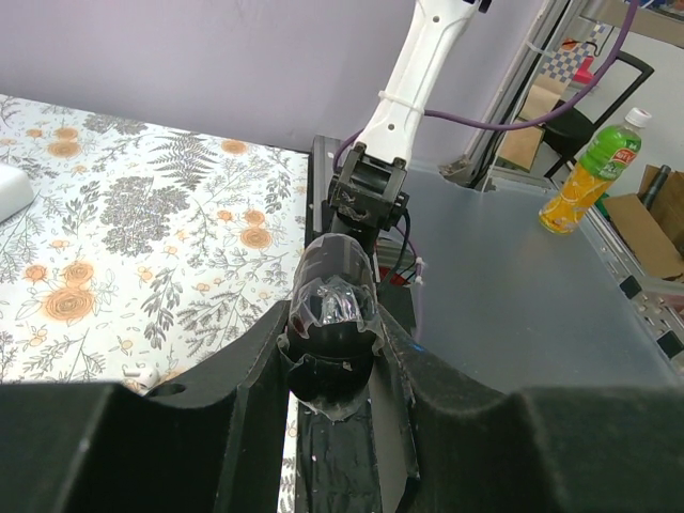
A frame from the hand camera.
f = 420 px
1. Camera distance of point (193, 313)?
Approx. 44.0 cm.
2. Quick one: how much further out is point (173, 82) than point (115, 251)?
Approx. 19.8 cm.
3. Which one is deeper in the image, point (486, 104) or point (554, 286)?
Point (486, 104).
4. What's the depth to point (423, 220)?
Approx. 66.7 cm.
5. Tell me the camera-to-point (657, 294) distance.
Approx. 65.0 cm.
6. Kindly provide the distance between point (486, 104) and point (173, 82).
Approx. 52.4 cm.
